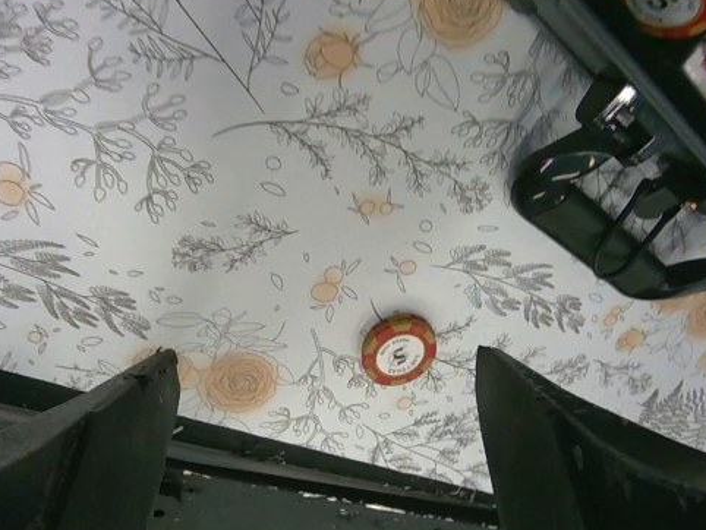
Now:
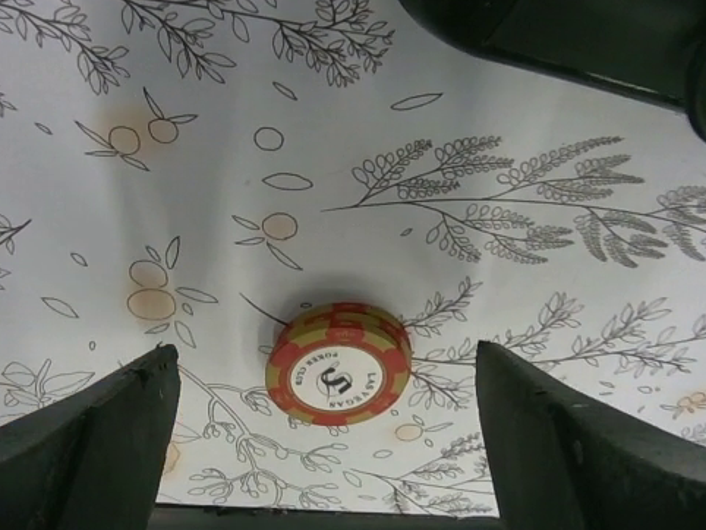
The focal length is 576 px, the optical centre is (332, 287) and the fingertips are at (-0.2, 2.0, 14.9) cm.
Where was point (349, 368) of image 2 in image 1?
[409, 350]
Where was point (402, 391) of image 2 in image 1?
[424, 371]
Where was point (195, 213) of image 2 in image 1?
[376, 250]
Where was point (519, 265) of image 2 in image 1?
[494, 315]
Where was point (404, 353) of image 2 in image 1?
[435, 348]
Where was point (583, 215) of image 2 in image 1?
[527, 297]
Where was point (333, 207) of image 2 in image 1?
[434, 264]
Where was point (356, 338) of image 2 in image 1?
[421, 333]
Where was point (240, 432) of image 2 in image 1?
[318, 384]
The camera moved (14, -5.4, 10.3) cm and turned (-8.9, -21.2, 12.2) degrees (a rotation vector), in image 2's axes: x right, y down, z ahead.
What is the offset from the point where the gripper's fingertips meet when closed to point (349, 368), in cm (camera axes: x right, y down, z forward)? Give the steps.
Same point in image 1: (409, 350)
Lens distortion: small
Corrected for the turn = (409, 350) rotated by (8.9, 21.2, -12.2) degrees = (651, 217)
Shift in x = 651 - 349 = 302 px
Pixels from centre = 651 - 332 = 319 px
Depth = (focal length * move right - pixels from centre * move ahead) / shift = (576 * 14 - 319 * 10.3) / 302 = (8064 - 3285.7) / 302 = 4778.3 / 302 = 15.8 cm
Right of the camera = (x - centre x) * depth / focal length = (349 - 332) * 15.8 / 576 = 0.5 cm
Down from the camera = (y - centre y) * depth / focal length = (368 - 287) * 15.8 / 576 = 2.2 cm
Offset = (right, down, depth) - fingertips = (0.5, 2.2, 15.8) - (-0.2, 2.0, 14.9) = (0.7, 0.2, 0.9) cm
Between the fingers? yes
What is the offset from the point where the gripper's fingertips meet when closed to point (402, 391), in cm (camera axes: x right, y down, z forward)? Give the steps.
Same point in image 1: (424, 371)
Lens distortion: small
Corrected for the turn = (424, 371) rotated by (8.9, 21.2, -12.2) degrees = (674, 237)
Shift in x = 674 - 402 = 272 px
Pixels from centre = 674 - 332 = 342 px
Depth = (focal length * move right - pixels from centre * move ahead) / shift = (576 * 14 - 342 * 10.3) / 272 = (8064 - 3522.6) / 272 = 4541.4 / 272 = 16.7 cm
Right of the camera = (x - centre x) * depth / focal length = (402 - 332) * 16.7 / 576 = 2.0 cm
Down from the camera = (y - centre y) * depth / focal length = (391 - 287) * 16.7 / 576 = 3.0 cm
Offset = (right, down, depth) - fingertips = (2.0, 3.0, 16.7) - (-0.2, 2.0, 14.9) = (2.2, 1.0, 1.8) cm
Between the fingers? no
